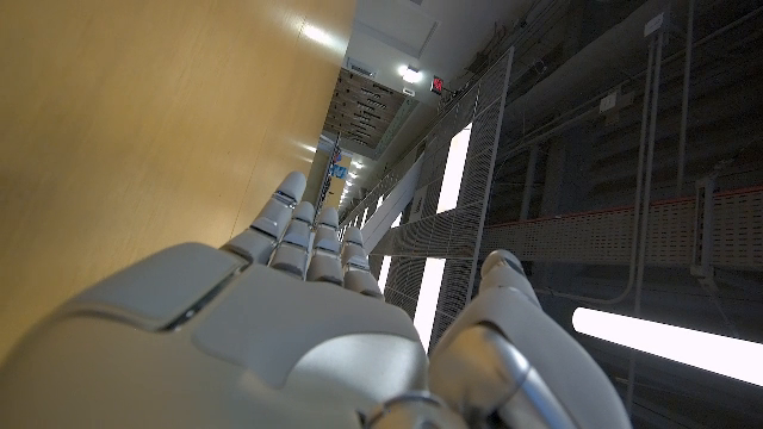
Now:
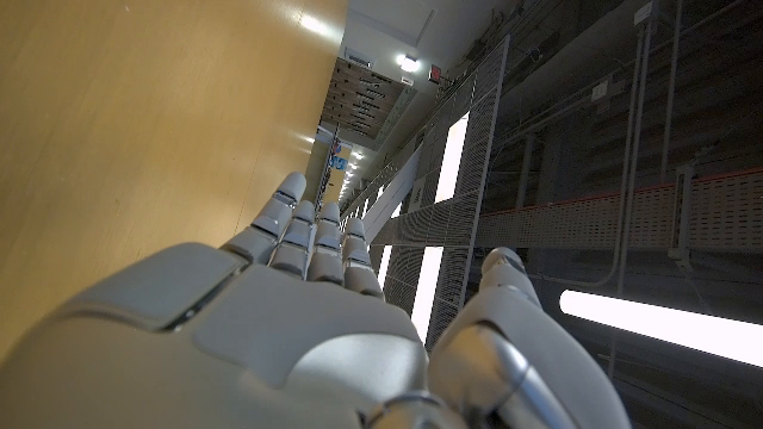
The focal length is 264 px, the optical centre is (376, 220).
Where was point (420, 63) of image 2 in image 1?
[422, 74]
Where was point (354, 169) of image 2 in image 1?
[354, 179]
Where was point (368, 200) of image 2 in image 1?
[368, 210]
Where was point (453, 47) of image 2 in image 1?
[455, 58]
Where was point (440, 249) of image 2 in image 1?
[442, 261]
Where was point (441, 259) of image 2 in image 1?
[443, 270]
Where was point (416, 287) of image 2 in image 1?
[417, 300]
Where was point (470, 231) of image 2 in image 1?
[473, 243]
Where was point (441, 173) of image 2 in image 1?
[443, 183]
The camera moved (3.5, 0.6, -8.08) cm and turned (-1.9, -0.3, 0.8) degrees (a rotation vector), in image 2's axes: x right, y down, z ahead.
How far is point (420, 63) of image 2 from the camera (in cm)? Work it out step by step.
Same point in image 1: (422, 74)
Lens distortion: small, but non-square pixels can throw off triangulation
Depth by eye ≈ 492.7 cm
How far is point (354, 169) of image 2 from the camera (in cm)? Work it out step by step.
Same point in image 1: (354, 179)
Lens distortion: small
Without the rotation = (354, 179) rotated by (1.9, 0.3, -0.8) degrees = (355, 170)
Shift in x = 355 - 354 = 1 px, too small to triangulate
Depth by eye ≈ 595.3 cm
